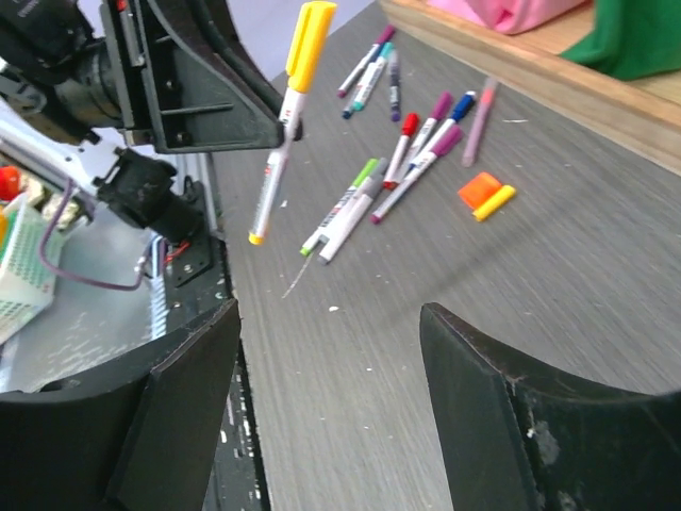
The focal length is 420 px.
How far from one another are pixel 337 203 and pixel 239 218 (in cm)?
16.4

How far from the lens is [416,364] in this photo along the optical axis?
356 mm

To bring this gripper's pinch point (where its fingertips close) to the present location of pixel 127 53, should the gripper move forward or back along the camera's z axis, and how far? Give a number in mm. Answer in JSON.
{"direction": "forward", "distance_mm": 91}

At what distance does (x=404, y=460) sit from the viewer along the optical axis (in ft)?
1.059

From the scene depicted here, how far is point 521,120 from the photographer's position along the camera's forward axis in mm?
426

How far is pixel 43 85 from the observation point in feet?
1.013

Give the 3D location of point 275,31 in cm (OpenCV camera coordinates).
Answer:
(-10.7, -40.9, 74.2)

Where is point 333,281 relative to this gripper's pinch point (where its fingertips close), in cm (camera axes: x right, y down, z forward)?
(0.1, 0.5, 29.9)

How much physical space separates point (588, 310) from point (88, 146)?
547 millimetres

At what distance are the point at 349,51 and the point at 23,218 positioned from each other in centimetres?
66.1

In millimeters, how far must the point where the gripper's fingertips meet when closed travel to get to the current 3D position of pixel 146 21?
196

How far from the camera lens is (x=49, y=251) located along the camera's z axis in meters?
0.806

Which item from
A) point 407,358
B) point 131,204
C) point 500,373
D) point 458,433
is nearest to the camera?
point 500,373

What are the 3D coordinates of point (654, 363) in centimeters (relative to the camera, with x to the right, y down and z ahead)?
(21.2, 6.8, 27.3)

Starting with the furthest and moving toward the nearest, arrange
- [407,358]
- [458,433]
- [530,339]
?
[407,358]
[530,339]
[458,433]

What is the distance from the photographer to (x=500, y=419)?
0.079 m

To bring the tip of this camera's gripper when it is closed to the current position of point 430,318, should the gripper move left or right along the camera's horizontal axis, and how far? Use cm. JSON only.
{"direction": "right", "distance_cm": 3.3}

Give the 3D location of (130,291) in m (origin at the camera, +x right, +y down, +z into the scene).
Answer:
(-0.313, 0.047, 0.636)

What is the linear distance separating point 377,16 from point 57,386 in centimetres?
74.4

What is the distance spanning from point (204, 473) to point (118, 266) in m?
0.678

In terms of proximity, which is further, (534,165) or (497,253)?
(534,165)

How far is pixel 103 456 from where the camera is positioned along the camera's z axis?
2.49 inches

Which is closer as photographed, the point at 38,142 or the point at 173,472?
the point at 173,472

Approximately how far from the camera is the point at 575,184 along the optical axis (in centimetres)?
36.3

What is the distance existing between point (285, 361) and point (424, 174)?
9.81 inches

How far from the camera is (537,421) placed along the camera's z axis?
2.52 inches
